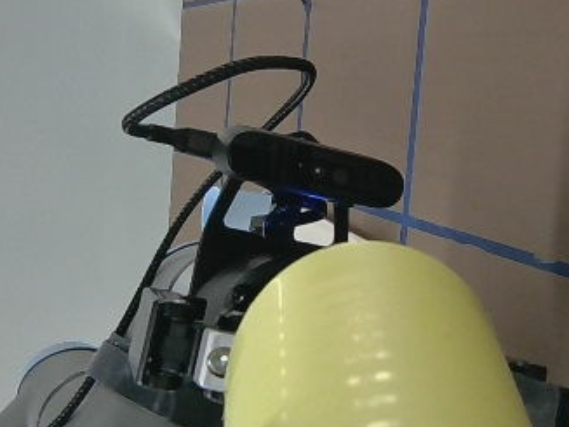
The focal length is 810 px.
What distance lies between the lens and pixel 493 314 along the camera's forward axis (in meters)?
0.642

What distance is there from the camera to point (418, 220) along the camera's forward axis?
74.0cm

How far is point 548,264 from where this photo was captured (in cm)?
58.7

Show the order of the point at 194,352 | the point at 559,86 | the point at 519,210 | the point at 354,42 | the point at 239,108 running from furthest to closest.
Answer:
the point at 239,108
the point at 354,42
the point at 519,210
the point at 559,86
the point at 194,352

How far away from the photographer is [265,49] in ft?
3.452

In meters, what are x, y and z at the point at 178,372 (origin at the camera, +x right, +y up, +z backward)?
(-0.035, -0.052, -0.272)

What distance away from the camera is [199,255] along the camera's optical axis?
0.355m

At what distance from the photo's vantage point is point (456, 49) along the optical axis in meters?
0.687

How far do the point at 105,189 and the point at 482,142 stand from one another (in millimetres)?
950

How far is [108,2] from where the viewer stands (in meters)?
1.406

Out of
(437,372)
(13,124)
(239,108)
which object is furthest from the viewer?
(13,124)

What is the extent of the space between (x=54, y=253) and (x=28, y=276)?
5.8cm

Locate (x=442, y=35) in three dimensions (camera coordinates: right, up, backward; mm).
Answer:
(140, 157, -702)

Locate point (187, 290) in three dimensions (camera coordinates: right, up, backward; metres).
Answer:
(-0.046, -0.036, -0.392)

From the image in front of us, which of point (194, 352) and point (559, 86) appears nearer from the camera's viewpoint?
point (194, 352)

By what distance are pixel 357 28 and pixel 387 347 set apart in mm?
724

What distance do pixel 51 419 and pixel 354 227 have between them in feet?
1.382

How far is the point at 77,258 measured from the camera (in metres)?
1.482

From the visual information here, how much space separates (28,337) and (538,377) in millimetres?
1288

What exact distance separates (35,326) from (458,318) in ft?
4.622

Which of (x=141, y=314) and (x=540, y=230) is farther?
(x=540, y=230)

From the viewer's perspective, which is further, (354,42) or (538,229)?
(354,42)

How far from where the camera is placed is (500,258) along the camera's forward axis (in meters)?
0.635
